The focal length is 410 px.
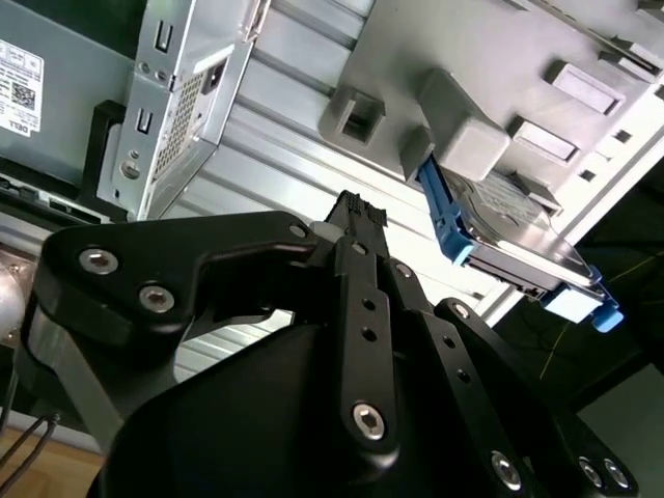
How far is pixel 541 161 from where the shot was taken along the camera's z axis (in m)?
0.350

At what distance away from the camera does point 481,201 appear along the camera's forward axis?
0.873 feet

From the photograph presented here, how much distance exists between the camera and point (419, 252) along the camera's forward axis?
1.375 ft

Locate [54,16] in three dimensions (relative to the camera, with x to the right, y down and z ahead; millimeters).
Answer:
(-121, -102, 179)

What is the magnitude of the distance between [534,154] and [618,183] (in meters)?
0.091

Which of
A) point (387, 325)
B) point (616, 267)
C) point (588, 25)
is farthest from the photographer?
point (616, 267)

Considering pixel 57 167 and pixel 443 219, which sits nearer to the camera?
pixel 57 167

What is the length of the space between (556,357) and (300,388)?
177.2 cm

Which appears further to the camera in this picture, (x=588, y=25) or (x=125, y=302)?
(x=588, y=25)

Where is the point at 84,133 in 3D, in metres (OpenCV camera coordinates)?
(-0.121, -0.056, 0.201)

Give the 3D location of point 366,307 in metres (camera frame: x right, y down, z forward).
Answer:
(0.008, 0.014, 0.096)

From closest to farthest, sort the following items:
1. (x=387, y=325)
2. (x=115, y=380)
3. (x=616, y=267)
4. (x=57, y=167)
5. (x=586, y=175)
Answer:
(x=115, y=380) < (x=387, y=325) < (x=57, y=167) < (x=586, y=175) < (x=616, y=267)

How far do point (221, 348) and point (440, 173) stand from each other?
0.353 m

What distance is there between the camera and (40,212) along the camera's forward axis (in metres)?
0.216

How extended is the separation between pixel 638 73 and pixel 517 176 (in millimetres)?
106

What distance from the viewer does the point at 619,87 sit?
1.024ft

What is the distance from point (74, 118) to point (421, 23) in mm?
241

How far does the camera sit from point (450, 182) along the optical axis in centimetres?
28.5

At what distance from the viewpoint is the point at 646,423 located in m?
1.436

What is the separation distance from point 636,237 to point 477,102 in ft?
4.130

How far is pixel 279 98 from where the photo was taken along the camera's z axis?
341 mm

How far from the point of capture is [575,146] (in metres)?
0.335

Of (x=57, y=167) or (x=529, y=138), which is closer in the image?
(x=57, y=167)
